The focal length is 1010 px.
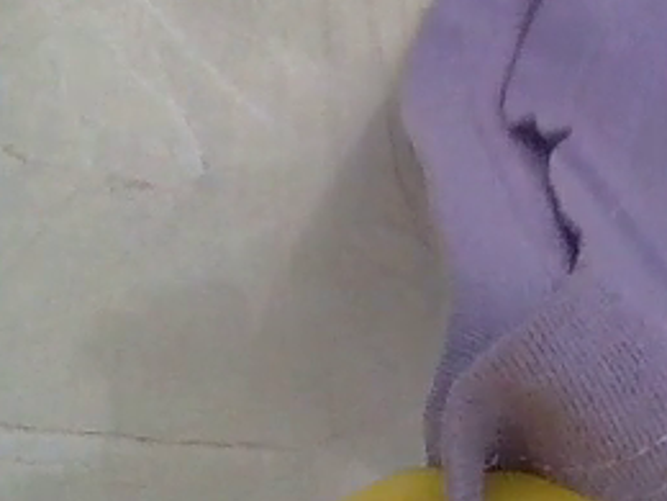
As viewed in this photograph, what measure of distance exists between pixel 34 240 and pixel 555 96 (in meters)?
0.11

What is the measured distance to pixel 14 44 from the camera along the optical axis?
0.668 ft

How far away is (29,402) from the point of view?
0.654ft

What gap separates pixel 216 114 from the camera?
0.21m

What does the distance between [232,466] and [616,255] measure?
0.293 ft

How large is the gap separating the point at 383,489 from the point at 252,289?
12.1 centimetres

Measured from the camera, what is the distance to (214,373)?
204mm

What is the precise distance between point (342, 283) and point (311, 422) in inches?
1.10

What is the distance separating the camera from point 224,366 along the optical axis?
0.672 ft

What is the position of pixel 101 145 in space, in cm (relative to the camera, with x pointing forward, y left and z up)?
(20.5, 4.5, 2.1)

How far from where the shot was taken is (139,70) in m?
0.21

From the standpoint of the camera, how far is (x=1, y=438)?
0.650 feet

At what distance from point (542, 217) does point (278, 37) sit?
0.07 m

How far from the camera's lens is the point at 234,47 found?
21.0cm

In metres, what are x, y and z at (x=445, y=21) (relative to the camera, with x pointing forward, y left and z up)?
(0.215, -0.024, 0.050)

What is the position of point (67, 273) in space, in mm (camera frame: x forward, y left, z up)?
(202, 50, -4)

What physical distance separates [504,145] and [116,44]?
0.08m

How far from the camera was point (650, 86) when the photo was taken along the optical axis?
0.714 ft
